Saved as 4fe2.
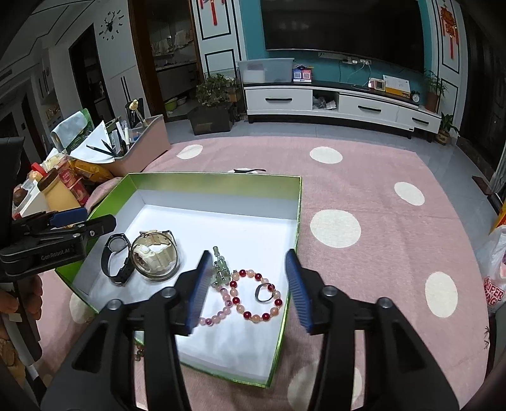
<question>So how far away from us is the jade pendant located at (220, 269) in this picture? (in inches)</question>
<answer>8</answer>
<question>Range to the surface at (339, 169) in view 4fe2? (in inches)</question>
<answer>14</answer>
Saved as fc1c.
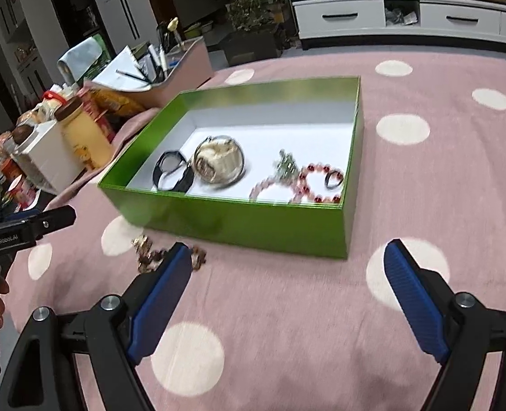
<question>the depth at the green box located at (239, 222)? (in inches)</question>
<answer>9</answer>
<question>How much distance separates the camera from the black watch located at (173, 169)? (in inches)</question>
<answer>15</answer>
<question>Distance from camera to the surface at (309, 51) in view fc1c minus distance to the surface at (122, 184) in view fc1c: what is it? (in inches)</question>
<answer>53</answer>
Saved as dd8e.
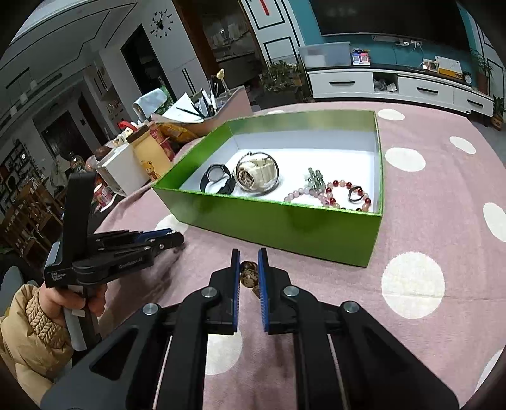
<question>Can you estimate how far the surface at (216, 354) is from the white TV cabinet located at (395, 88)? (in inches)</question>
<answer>79</answer>
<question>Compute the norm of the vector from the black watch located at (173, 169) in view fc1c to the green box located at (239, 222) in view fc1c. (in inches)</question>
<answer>8</answer>
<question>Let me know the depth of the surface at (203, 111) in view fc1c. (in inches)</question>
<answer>16</answer>
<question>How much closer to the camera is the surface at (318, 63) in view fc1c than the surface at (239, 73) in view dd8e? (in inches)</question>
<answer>94</answer>
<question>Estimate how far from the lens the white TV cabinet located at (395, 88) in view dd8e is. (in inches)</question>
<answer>44</answer>
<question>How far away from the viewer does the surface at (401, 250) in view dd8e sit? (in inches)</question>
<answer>6</answer>
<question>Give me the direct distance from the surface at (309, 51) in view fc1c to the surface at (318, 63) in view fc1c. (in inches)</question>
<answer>56</answer>
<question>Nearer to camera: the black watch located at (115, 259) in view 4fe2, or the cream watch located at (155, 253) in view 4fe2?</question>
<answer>cream watch</answer>
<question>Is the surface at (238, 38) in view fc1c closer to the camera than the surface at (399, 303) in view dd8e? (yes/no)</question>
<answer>no</answer>
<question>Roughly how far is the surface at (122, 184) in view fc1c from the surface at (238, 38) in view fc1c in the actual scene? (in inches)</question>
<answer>66</answer>
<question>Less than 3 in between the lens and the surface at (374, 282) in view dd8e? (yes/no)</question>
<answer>no</answer>
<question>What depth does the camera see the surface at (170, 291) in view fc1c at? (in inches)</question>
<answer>4</answer>
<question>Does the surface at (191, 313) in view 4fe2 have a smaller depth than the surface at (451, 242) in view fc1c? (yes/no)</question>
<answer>yes</answer>
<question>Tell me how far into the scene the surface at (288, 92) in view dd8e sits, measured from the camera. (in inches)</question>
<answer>60</answer>
